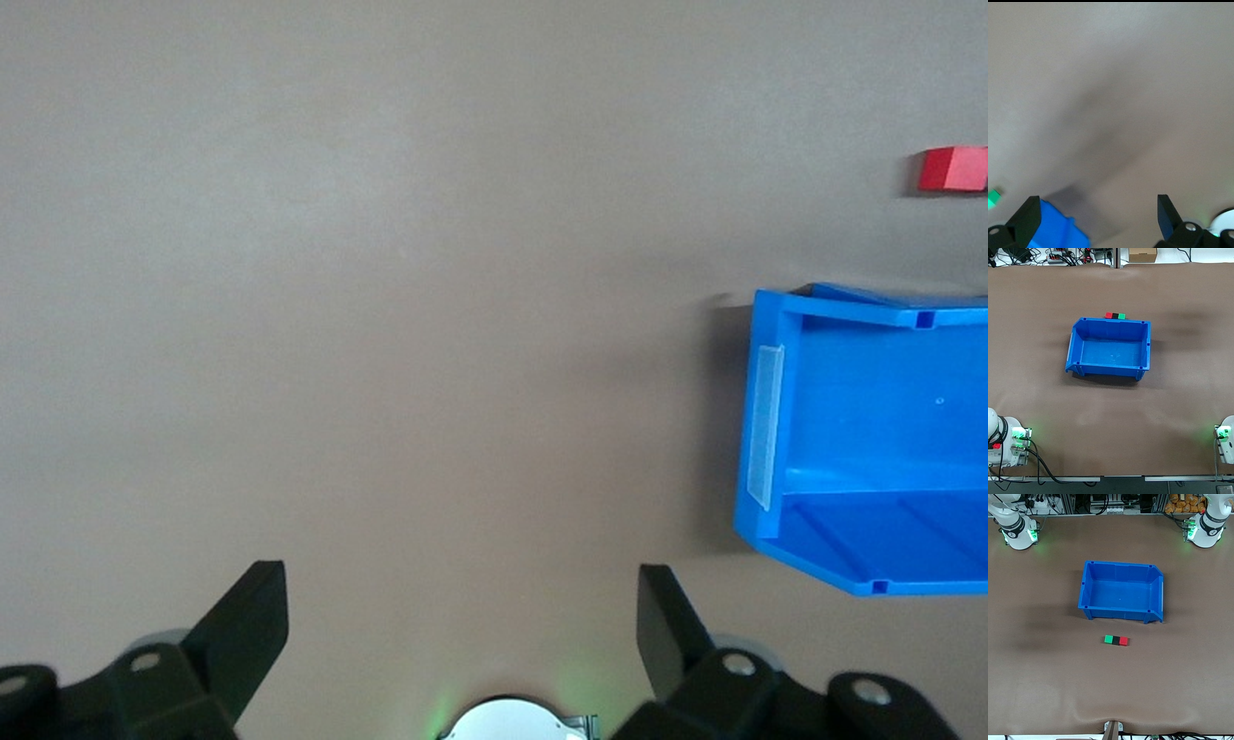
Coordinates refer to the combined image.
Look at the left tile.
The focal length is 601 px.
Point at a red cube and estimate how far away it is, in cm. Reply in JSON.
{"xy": [955, 168], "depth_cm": 51.8}
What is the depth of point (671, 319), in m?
0.580
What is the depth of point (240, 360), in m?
0.601
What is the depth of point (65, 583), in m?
0.671
